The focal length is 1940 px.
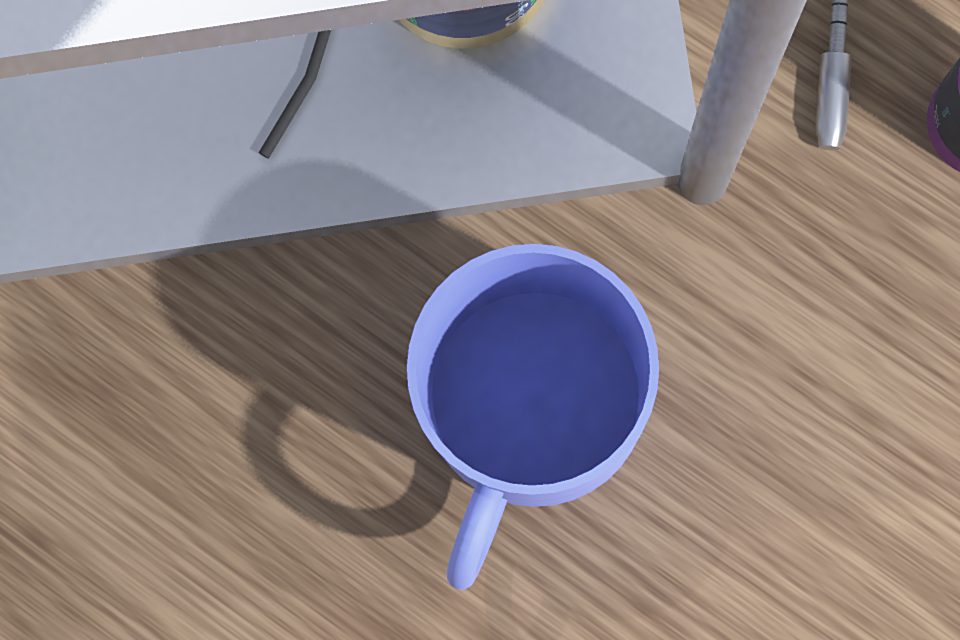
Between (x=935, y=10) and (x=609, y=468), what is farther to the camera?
(x=935, y=10)

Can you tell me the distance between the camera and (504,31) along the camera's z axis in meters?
0.75

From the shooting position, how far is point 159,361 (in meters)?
0.76

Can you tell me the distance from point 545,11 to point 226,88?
0.421 feet

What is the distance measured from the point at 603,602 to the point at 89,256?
23.9cm

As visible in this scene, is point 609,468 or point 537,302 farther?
point 537,302

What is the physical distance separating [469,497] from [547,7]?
7.61 inches

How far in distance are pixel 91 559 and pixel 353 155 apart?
0.613 ft

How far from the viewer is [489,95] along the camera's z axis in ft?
2.48

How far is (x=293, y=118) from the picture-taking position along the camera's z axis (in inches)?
29.84

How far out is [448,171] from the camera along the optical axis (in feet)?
2.47

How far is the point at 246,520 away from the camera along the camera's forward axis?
2.475 ft

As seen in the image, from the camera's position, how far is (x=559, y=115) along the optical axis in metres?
0.75

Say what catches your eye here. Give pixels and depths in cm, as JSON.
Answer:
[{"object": "plug", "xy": [834, 83], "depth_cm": 75.7}]

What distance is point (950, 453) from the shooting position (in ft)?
2.45

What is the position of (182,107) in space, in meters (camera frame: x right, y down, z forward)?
(-0.116, -0.083, 0.760)

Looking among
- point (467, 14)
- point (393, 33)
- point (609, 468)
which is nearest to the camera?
point (609, 468)

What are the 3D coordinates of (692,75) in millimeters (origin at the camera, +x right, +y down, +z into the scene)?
(84, -97, 772)
